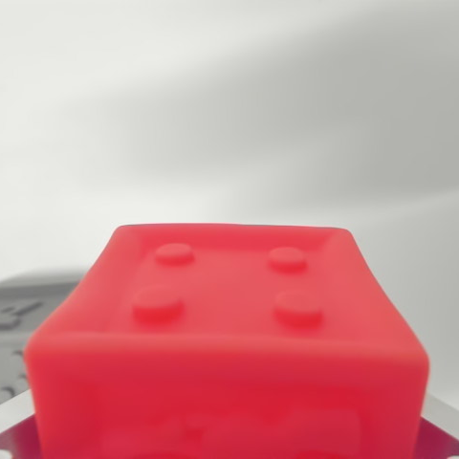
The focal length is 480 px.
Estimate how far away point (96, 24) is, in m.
0.219
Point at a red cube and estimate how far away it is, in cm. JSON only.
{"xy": [207, 341], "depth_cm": 6.7}
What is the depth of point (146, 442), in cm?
7.2
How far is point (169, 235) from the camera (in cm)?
9.9
